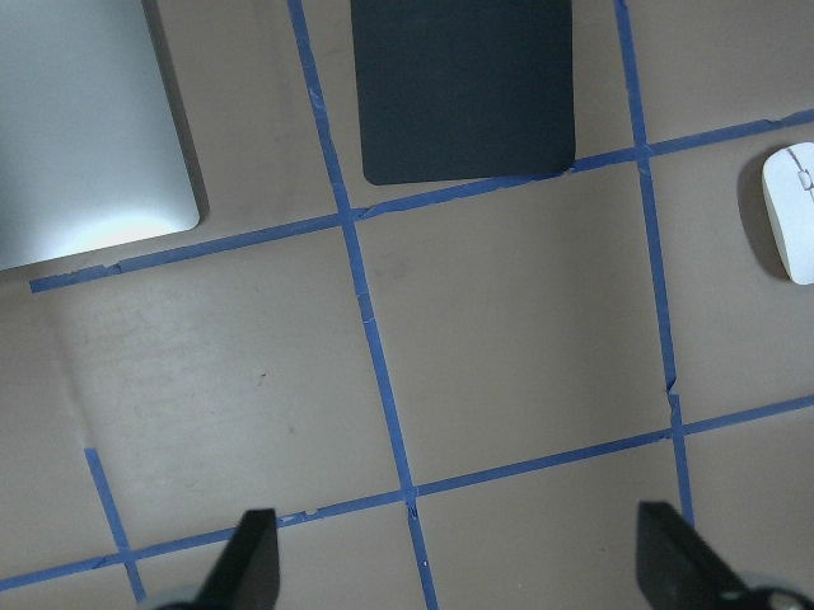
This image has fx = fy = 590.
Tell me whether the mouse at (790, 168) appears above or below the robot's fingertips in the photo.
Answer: above
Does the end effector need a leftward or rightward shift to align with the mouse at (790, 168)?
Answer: right
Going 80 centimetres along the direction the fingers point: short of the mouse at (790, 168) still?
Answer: nope
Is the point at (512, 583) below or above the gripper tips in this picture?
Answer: below
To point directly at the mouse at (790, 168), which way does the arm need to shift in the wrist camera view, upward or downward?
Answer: up
